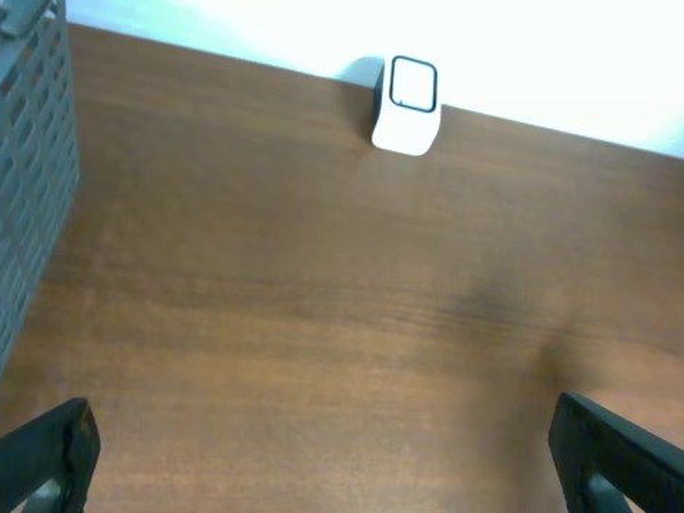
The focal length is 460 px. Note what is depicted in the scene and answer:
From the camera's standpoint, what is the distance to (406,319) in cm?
55.5

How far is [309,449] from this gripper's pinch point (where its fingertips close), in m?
0.387

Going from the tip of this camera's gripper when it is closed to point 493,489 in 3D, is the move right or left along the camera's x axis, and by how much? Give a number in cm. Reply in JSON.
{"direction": "right", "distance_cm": 16.1}

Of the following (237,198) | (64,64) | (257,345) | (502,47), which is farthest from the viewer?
(502,47)

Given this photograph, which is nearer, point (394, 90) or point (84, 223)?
point (84, 223)

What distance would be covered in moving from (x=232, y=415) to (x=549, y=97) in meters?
0.715

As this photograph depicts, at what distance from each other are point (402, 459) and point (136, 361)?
283 millimetres

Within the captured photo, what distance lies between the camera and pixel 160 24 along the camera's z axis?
664 millimetres

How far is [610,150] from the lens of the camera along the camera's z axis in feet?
2.841

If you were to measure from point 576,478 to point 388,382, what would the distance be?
43.0cm

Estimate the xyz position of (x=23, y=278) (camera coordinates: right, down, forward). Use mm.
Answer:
(-272, 19, 384)

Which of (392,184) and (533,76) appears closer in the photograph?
(392,184)

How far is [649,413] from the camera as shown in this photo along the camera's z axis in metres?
0.585

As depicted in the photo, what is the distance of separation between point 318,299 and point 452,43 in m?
0.453

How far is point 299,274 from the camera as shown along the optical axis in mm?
544

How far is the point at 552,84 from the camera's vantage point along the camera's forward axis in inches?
30.37

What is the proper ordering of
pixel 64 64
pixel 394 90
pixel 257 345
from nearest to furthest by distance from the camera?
1. pixel 64 64
2. pixel 257 345
3. pixel 394 90

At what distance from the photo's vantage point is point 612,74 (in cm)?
75.9

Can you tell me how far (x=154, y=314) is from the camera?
0.471m

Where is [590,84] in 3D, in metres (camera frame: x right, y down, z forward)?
(0.411, -0.284, 0.774)

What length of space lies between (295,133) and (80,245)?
0.322m

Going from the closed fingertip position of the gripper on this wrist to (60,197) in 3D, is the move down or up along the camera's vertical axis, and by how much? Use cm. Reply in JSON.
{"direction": "up", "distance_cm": 9.0}

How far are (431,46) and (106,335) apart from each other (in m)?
0.601

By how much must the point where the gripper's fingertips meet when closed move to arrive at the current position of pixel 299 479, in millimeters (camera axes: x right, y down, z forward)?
(-36, 176, 337)

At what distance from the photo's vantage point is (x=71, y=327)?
441mm

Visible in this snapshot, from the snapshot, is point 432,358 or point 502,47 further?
point 502,47

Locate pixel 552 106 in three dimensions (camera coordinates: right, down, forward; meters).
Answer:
(0.363, -0.260, 0.808)
